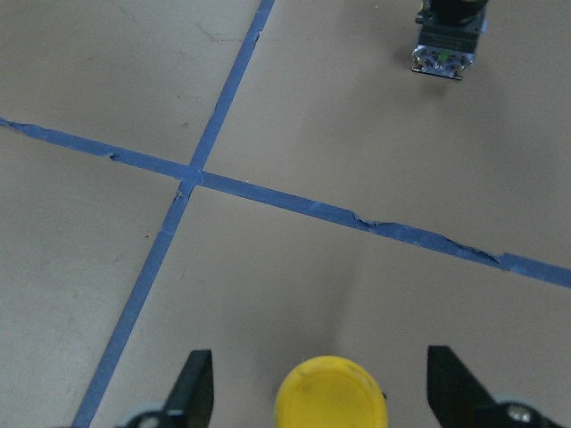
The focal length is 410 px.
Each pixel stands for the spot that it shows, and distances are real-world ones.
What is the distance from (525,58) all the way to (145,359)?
29.4cm

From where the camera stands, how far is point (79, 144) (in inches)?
11.04

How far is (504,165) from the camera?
24.0 cm

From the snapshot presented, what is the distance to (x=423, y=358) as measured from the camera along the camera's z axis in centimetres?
13.8

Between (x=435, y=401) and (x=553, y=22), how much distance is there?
0.871 feet

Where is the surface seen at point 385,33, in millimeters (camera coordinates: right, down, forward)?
(65, -122, 282)

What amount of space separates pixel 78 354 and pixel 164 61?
0.202 metres

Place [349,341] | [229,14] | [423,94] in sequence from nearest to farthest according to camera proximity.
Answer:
[349,341] < [423,94] < [229,14]

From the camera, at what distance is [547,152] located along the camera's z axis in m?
0.239

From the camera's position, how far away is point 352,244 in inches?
9.23

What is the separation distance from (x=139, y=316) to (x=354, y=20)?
0.241m

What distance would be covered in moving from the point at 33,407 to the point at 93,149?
0.159 meters

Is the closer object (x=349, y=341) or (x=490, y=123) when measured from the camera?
(x=349, y=341)

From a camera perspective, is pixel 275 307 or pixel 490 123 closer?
pixel 275 307

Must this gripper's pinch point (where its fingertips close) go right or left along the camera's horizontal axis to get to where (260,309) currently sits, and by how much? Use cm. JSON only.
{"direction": "left", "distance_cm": 2.7}

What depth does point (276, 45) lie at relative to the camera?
0.290 metres

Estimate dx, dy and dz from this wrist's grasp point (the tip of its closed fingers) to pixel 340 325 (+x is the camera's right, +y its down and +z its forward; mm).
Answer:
(16, 1, 61)

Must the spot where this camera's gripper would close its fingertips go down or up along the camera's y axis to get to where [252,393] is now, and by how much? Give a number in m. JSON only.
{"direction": "down", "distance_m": 0.035}

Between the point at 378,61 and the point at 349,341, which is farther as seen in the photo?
the point at 378,61

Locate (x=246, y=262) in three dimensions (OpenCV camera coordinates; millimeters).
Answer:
(-25, 30, 238)

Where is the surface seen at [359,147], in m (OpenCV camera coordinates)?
(0.043, -0.039, 0.255)

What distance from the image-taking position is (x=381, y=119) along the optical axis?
0.853 ft

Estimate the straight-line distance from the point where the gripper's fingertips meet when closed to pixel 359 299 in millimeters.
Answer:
70

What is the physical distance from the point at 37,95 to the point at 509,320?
1.118 ft

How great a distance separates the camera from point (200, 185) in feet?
0.851

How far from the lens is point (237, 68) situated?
0.287 metres

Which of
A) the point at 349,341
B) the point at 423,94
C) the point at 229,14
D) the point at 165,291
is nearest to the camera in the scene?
the point at 349,341
